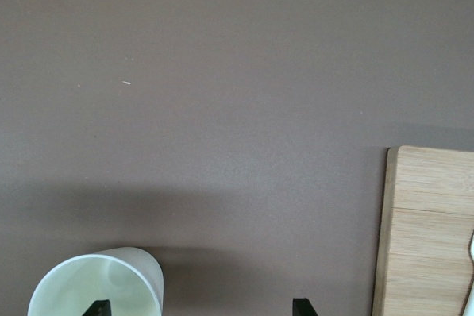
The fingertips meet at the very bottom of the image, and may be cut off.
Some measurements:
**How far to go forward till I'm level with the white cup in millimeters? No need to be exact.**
88

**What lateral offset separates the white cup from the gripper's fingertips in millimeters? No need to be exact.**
69 to the left

